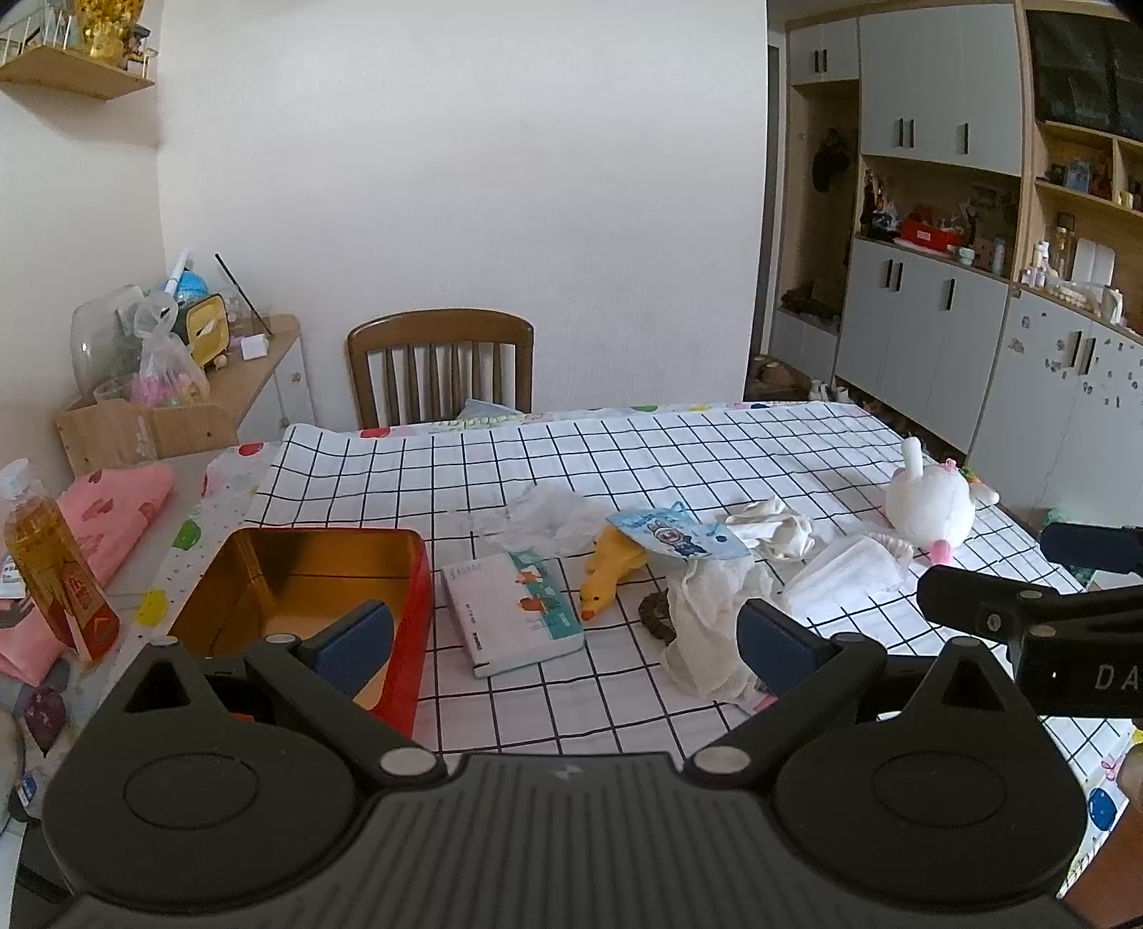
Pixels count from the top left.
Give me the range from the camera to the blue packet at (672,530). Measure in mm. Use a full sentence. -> The blue packet at (672,530) lies at roughly 450 millimetres from the camera.
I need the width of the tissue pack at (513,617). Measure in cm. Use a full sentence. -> From the image, the width of the tissue pack at (513,617) is estimated at 8 centimetres.
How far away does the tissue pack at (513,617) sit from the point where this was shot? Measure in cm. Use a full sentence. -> The estimated depth of the tissue pack at (513,617) from the camera is 39 centimetres.
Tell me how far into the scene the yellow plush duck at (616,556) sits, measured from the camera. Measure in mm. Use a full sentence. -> The z-distance from the camera to the yellow plush duck at (616,556) is 447 millimetres.
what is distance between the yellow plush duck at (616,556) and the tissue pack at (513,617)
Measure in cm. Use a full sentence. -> As the crow flies, the yellow plush duck at (616,556) to the tissue pack at (513,617) is 11 centimetres.
